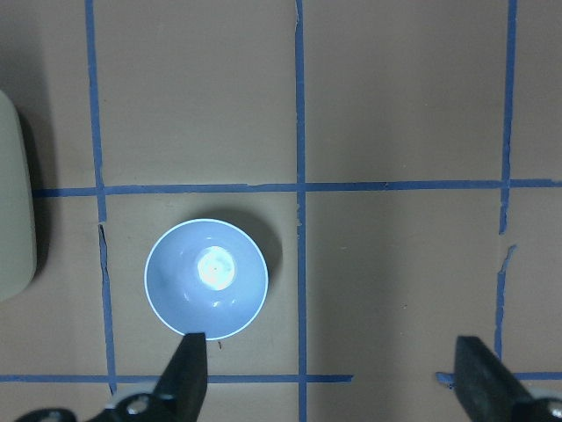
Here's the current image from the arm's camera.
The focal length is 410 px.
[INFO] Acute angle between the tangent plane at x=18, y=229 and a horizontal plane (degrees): 74°
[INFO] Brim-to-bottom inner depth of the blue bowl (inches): 1.7 inches
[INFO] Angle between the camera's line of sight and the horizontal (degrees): 83°
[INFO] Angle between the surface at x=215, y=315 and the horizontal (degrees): 53°
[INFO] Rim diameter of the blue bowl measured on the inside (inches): 5.0 inches
